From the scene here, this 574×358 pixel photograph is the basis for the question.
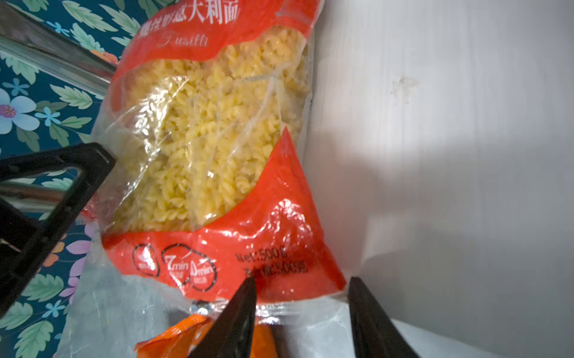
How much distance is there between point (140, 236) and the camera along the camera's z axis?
12.4 cm

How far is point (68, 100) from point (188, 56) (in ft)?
2.066

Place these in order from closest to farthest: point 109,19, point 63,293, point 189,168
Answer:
point 189,168 < point 109,19 < point 63,293

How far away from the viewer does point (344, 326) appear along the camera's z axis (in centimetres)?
15.4

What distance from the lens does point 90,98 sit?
52.7 cm

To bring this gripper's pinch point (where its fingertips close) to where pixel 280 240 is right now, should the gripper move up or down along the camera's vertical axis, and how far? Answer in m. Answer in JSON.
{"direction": "up", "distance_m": 0.020}

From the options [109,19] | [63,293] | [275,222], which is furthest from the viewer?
[63,293]

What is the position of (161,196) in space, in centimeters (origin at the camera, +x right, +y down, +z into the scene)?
(-8.8, 1.4, 12.6)

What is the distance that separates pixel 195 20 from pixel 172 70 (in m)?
0.034

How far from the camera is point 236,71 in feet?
0.391

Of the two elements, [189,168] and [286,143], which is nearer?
[286,143]

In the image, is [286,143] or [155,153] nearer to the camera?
[286,143]

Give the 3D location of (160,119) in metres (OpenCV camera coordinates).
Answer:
(-0.092, -0.033, 0.131)

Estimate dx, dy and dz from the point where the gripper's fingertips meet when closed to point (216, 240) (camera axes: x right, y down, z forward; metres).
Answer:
(-0.042, -0.018, 0.009)

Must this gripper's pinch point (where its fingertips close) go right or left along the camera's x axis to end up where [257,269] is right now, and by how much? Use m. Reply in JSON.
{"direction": "left", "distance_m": 0.020}

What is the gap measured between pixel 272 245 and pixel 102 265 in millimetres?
502

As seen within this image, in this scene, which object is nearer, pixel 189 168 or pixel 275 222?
pixel 275 222

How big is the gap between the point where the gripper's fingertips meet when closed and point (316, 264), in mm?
13

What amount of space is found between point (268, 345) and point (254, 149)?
0.153 m

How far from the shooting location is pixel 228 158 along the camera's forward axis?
0.366 feet

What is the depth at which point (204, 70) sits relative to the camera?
0.127 metres

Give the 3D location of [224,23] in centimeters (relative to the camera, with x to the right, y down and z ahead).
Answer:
(-4.8, -8.9, 12.6)

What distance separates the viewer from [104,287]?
36.7 cm

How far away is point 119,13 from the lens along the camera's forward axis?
0.351m

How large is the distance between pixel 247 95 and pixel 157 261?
0.107 metres

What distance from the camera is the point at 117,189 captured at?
0.139 metres
